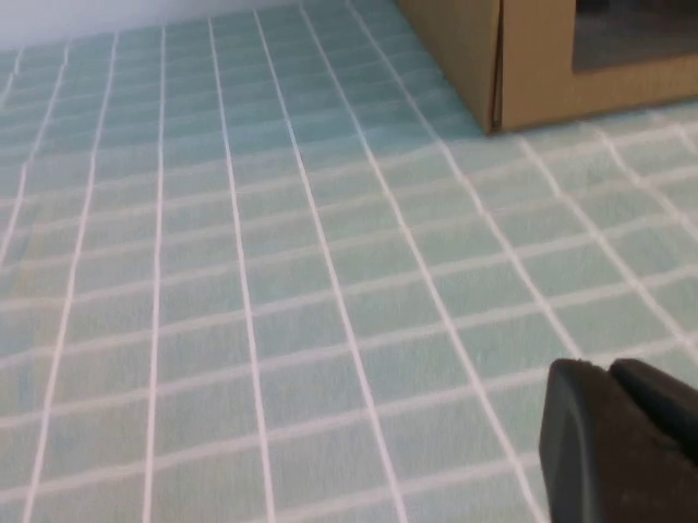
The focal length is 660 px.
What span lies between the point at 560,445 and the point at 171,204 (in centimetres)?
35.9

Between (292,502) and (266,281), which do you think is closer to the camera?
(292,502)

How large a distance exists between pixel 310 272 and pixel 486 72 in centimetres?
18.1

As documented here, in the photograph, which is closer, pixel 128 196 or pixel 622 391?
pixel 622 391

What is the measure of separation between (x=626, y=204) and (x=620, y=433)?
32.0cm

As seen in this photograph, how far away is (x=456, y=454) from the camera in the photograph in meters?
0.263

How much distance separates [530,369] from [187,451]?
5.98 inches

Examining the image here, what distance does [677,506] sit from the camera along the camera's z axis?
72mm

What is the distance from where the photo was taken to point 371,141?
18.23 inches

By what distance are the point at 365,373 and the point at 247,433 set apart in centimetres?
5.9

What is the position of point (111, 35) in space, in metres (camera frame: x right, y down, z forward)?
(-0.237, -0.242, 0.685)

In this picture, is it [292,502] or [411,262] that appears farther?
[411,262]

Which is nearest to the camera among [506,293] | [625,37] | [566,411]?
[566,411]

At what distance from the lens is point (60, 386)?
1.024ft

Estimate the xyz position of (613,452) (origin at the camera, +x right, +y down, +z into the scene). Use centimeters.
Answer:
(3.4, 2.3, 8.4)

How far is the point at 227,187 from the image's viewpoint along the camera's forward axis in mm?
435

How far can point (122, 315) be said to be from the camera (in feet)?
1.139

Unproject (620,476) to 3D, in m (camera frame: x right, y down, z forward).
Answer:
(0.033, 0.024, 0.078)

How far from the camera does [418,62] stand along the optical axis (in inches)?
21.76

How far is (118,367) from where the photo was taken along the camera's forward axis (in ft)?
1.042

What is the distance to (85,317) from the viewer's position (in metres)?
0.348

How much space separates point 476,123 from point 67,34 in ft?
1.501

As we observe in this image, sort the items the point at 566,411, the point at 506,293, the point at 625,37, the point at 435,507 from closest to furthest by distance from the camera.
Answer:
the point at 566,411, the point at 435,507, the point at 506,293, the point at 625,37
